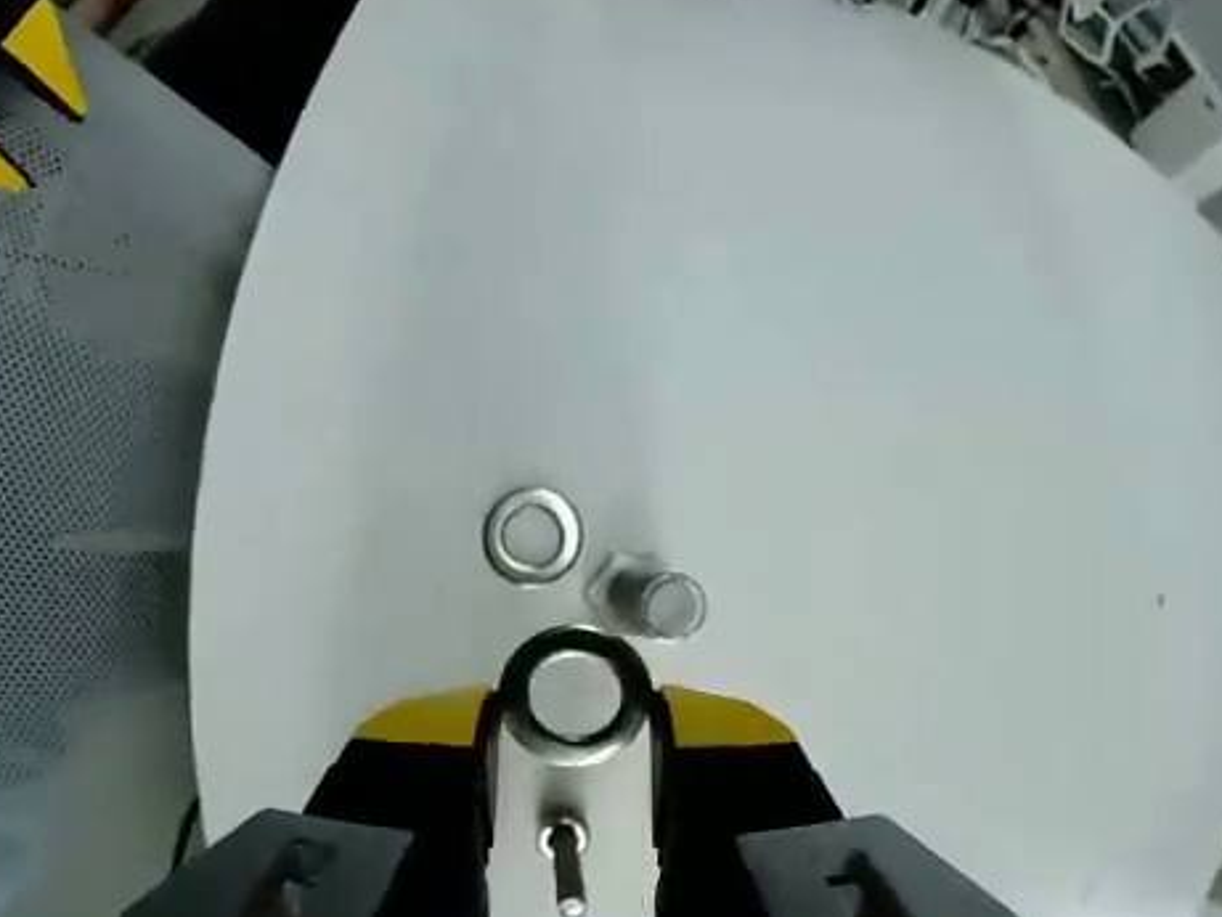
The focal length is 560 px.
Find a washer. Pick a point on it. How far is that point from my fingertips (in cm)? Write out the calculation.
Where the fingertips would meet: pixel (600, 674), depth: about 12.8 cm
Washer: pixel (528, 499), depth: about 20.9 cm
Ahead = object depth - fingertip depth = 20.9 - 12.8 = 8.1 cm
Right of the fingertips: about -2.1 cm
Down from the fingertips: about -3.5 cm
Straight-line distance = sqrt(ahead^2 + right^2 + down^2) = sqrt(8.1^2 + (-2.1)^2 + (-3.5)^2) = 9.1 cm
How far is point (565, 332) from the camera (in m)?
0.225
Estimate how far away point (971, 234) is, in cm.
25.3
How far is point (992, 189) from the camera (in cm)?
26.4
